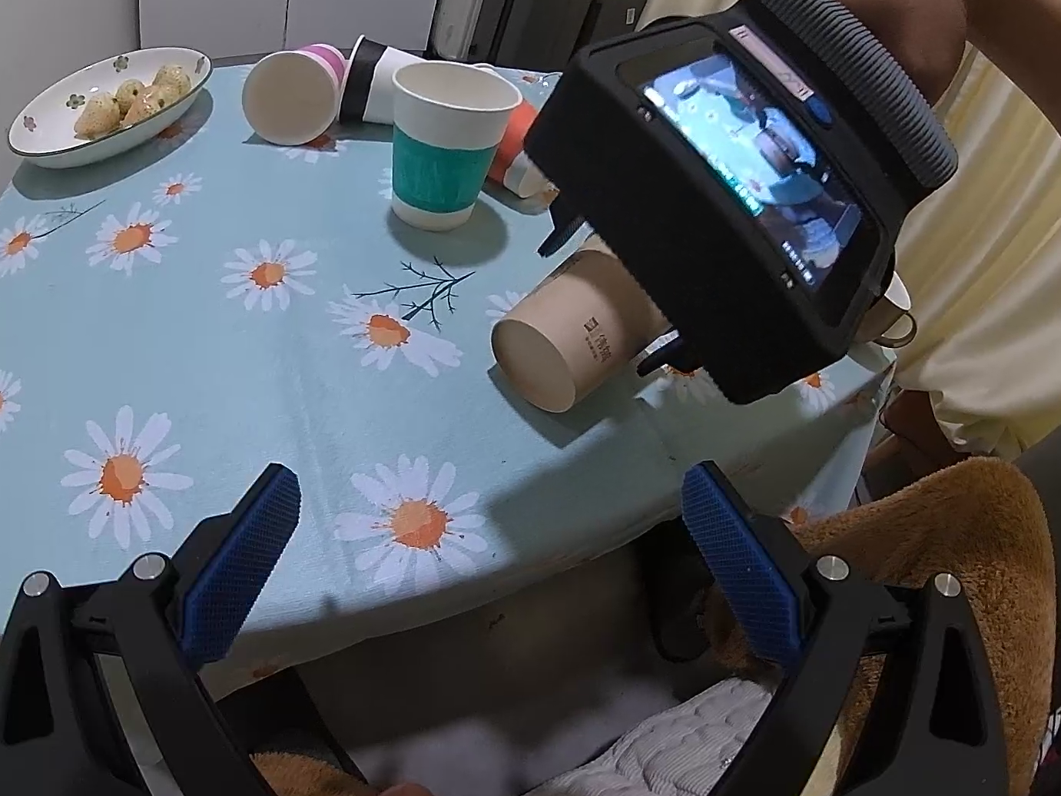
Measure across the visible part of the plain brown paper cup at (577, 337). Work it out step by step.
Real size ≈ 5.5 cm
Endpoints: (534, 289), (612, 377)
Apparent size = √((612 − 534)² + (377 − 289)²) = 118 px
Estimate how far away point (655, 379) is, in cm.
26.7
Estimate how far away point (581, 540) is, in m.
0.200
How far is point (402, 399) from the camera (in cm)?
21.9
